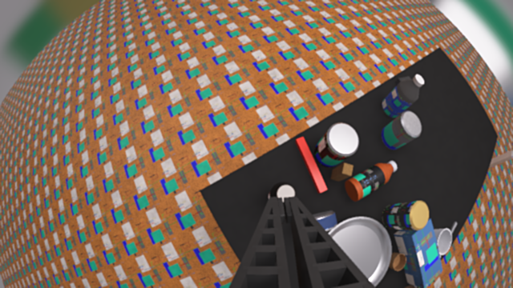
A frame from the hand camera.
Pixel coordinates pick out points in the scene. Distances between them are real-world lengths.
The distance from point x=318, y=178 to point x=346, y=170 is 76 mm.
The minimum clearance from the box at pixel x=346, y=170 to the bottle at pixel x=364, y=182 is 10 mm.
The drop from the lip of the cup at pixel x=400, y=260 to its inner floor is 26 mm.
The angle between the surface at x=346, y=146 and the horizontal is 0 degrees.
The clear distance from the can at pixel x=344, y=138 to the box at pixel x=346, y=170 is 6 mm.
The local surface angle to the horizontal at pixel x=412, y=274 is 90 degrees.
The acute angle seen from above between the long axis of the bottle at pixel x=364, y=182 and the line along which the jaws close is 22 degrees.
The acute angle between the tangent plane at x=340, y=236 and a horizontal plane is 1 degree.
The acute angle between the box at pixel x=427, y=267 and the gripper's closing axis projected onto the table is 68 degrees.
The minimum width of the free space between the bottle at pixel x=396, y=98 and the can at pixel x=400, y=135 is 28 mm.
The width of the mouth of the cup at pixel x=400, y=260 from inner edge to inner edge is 44 mm.
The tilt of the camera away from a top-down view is 19 degrees.
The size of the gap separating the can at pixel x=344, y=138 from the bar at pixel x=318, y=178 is 10 mm.
